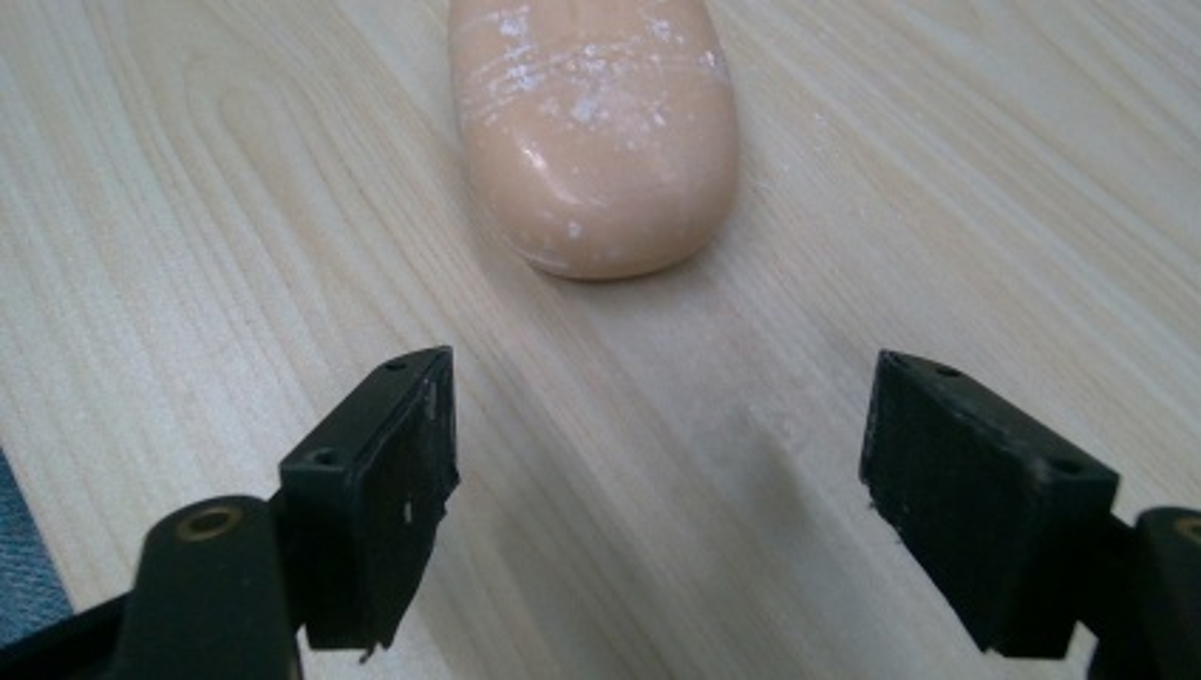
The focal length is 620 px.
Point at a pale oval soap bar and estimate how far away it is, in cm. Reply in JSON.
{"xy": [593, 94], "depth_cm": 11.7}
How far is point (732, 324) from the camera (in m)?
0.132
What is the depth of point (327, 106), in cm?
14.7
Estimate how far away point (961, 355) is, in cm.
13.1
